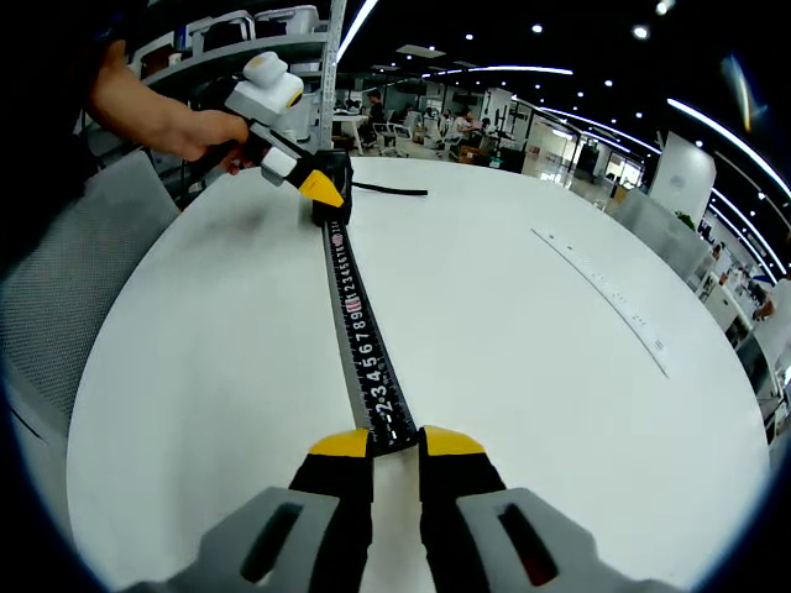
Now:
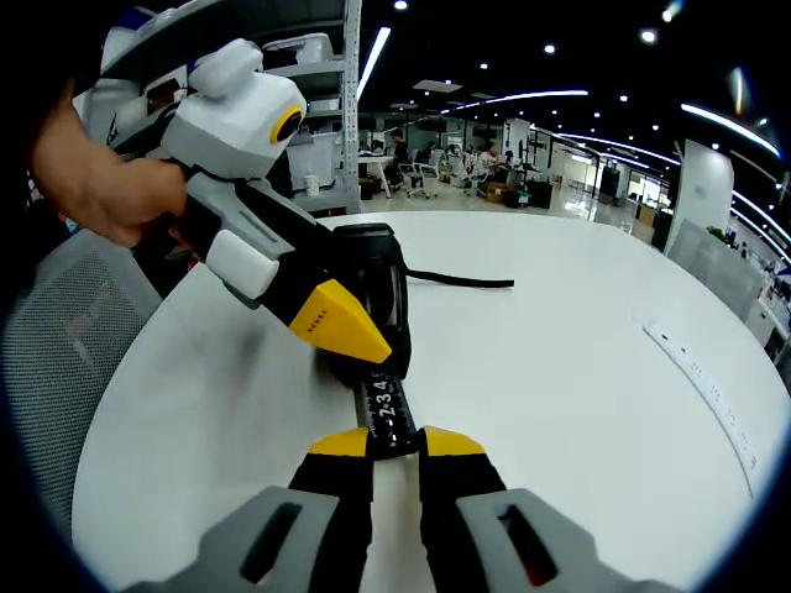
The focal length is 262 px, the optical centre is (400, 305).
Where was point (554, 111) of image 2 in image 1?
[537, 86]
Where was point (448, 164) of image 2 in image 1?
[423, 126]
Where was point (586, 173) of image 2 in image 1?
[565, 148]
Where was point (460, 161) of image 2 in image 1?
[435, 123]
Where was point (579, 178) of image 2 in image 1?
[557, 152]
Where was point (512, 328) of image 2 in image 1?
[418, 214]
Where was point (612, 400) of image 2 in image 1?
[479, 251]
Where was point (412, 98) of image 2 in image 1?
[393, 60]
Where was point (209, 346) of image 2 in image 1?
[228, 224]
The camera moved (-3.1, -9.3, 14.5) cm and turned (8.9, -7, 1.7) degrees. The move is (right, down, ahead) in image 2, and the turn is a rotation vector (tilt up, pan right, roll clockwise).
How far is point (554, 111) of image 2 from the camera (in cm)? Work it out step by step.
Match in image 1: (537, 86)
Lens distortion: too large to triangulate
Depth ≈ 398.3 cm
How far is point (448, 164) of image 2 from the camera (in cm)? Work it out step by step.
Match in image 1: (423, 126)
Lens distortion: too large to triangulate
Depth ≈ 482.7 cm
